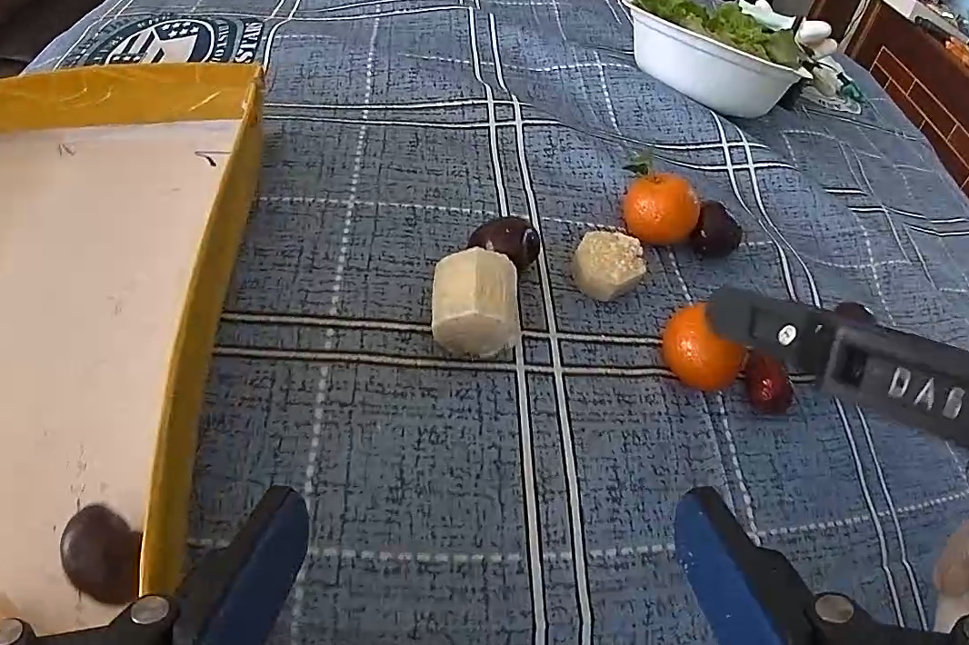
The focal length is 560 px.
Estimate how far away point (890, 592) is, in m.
0.173
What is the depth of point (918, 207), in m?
0.371
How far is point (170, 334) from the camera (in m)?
0.184
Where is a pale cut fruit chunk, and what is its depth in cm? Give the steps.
Pixel: (473, 298)
Edges: (475, 248), (475, 356)
Span in pixels = 356 - 248 = 108 px
Actual span ≈ 3.9 cm
Distance = focal length * actual span / span in pixels = 560 * 3.9 / 108 = 20.2 cm
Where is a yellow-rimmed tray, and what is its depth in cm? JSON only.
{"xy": [109, 212], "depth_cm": 21.1}
